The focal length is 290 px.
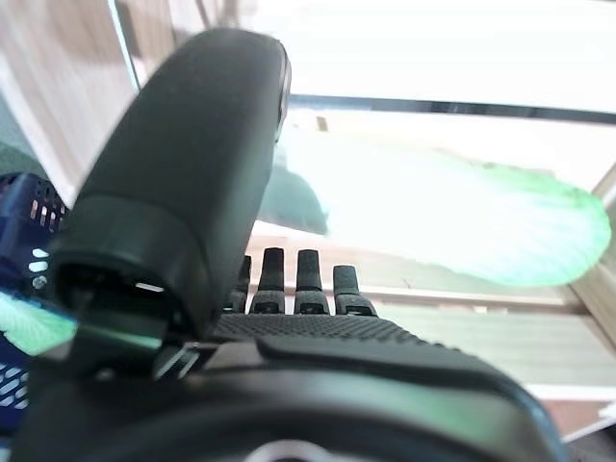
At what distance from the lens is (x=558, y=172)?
236mm

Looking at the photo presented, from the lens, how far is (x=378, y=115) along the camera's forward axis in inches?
8.50

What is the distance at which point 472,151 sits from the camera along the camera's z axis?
228 mm

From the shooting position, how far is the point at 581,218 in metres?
0.203

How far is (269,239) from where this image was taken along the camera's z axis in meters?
0.280

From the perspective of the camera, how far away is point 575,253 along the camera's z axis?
0.676ft

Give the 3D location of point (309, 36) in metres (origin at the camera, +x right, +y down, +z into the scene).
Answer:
(0.017, -0.127, 0.187)

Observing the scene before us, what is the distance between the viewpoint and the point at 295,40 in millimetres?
189

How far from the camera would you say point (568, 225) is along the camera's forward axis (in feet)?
0.658
